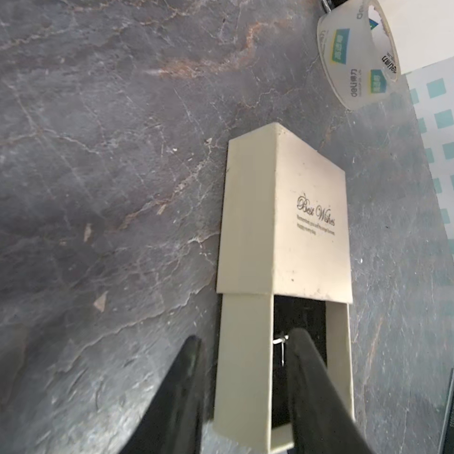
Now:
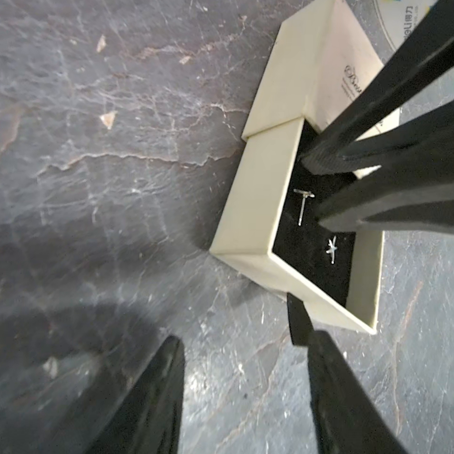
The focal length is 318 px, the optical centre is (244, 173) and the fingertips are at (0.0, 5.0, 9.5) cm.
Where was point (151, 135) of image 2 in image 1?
[139, 298]
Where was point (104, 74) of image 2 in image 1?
[93, 260]
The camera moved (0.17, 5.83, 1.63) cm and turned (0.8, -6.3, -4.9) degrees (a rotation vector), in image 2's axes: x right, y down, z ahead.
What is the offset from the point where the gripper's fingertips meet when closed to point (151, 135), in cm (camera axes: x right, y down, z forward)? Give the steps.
In image 1: (139, 298)
Lens distortion: small
Without the rotation = (139, 298) rotated by (-0.8, 6.3, 4.9) degrees = (166, 291)
Parallax in y = 291 - 135 = 156 px
Pixels from centre = 291 - 173 = 118 px
Depth = (focal length × move down - pixels from centre × move ahead) / parallax = (318 × 5.83 - 118 × 1.63) / 156 = (1853.94 - 192.34) / 156 = 1661.6 / 156 = 10.7 cm
Right of the camera = (x - centre x) × depth / focal length = (151 - 244) × 10.7 / 318 = -3.1 cm
Down from the camera = (y - centre y) × depth / focal length = (135 - 173) × 10.7 / 318 = -1.3 cm
From the fingertips = (right, down, depth) - fingertips = (-3.1, -1.3, 10.7) - (0.0, 5.0, 9.5) = (-3.1, -6.3, 1.2) cm
Between the fingers? no
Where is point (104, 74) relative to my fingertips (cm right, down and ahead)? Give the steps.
In image 1: (93, 260)
Lens distortion: small
Without the rotation = (93, 260) rotated by (-0.8, 6.3, 4.9) degrees = (127, 249)
Parallax in y = 249 - 74 = 175 px
Pixels from centre = 249 - 173 = 76 px
Depth = (focal length × move down - pixels from centre × move ahead) / parallax = (318 × 5.83 - 76 × 1.63) / 175 = (1853.94 - 123.88) / 175 = 1730.06 / 175 = 9.9 cm
Right of the camera ≈ -4.4 cm
Down from the camera ≈ -2.9 cm
From the fingertips = (right, down, depth) - fingertips = (-4.4, -2.9, 9.9) - (0.0, 5.0, 9.5) = (-4.4, -7.9, 0.4) cm
Between the fingers? no
